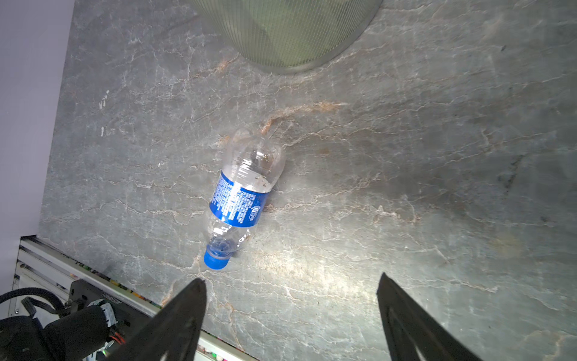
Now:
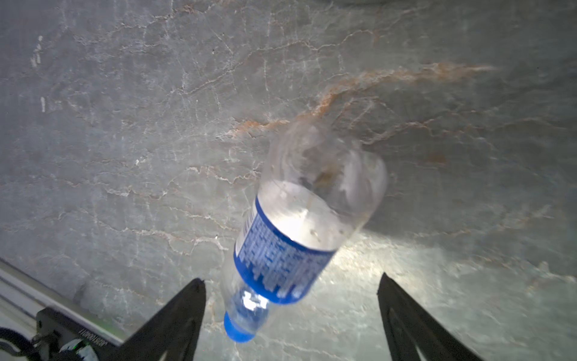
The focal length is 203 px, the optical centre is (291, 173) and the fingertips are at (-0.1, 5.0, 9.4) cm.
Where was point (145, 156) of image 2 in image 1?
[164, 160]
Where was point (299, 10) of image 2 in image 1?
[255, 77]
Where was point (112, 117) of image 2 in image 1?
[146, 137]
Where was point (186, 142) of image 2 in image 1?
[190, 150]
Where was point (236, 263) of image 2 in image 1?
[210, 206]
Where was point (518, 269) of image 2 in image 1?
[368, 211]
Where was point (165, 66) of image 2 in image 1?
[182, 106]
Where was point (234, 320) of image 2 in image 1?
[210, 246]
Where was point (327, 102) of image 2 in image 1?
[269, 124]
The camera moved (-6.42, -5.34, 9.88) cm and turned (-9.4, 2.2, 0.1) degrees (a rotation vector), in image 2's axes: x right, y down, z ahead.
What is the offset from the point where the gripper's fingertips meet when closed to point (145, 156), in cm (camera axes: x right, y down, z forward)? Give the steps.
Match in image 1: (164, 160)
Lens distortion: small
Without the rotation = (164, 160) rotated by (9.4, -2.2, -0.1) degrees = (149, 125)
Shift in y = 125 − 156 = -31 px
Pixels from centre = 125 − 173 = -48 px
Depth = (focal length × move down − pixels from centre × move ahead) / shift = (203 × (-5.34) − (-48) × 9.88) / (-31) = (-1084.02 − (-474.24)) / (-31) = -609.78 / (-31) = 19.7 cm
Right of the camera = (x − centre x) × depth / focal length = (145 − 291) × 19.7 / 203 = -14.2 cm
Down from the camera = (y − centre y) × depth / focal length = (156 − 173) × 19.7 / 203 = -1.6 cm
Offset = (right, down, depth) − fingertips = (-14.2, -1.6, 19.7) − (-0.1, 5.0, 9.4) = (-14.1, -6.6, 10.3) cm
Would the fingertips close on that exact spot? no
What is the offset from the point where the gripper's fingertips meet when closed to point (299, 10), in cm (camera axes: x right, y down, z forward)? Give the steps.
Match in image 1: (255, 77)
Lens distortion: small
Without the rotation = (255, 77) rotated by (9.4, -2.2, -0.1) degrees = (243, 31)
Shift in x = 243 − 299 = -56 px
Pixels from centre = 243 − 291 = -48 px
Depth = (focal length × move right − pixels from centre × move ahead) / shift = (203 × (-6.42) − (-48) × 9.88) / (-56) = (-1303.26 − (-474.24)) / (-56) = -829.02 / (-56) = 14.8 cm
Right of the camera ≈ 0.6 cm
Down from the camera ≈ -11.1 cm
Offset = (right, down, depth) − fingertips = (0.6, -11.1, 14.8) − (-0.1, 5.0, 9.4) = (0.7, -16.1, 5.4) cm
Would the fingertips close on that exact spot? no
